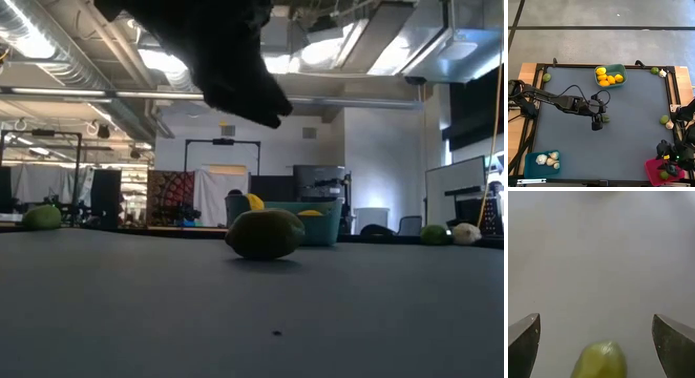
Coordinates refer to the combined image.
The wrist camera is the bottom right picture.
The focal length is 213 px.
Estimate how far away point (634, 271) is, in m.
0.28
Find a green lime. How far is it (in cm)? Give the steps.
Location: (598, 371)
Edges: (573, 371), (626, 371)
Apparent size = 626 − 573 = 53 px
Actual size ≈ 4.9 cm
Depth = focal length × actual size / apparent size = 213 × 4.9 / 53 = 19.7 cm
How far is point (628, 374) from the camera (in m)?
0.22
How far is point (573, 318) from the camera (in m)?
0.26
